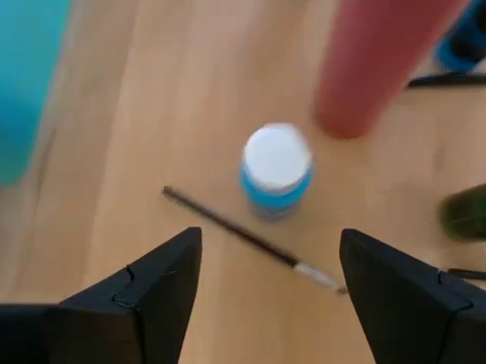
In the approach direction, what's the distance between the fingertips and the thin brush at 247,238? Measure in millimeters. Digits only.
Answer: 101
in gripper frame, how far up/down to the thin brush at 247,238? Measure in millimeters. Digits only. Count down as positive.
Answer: 55
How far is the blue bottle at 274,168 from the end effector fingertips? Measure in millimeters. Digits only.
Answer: 33
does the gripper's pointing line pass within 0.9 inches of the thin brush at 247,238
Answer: No.
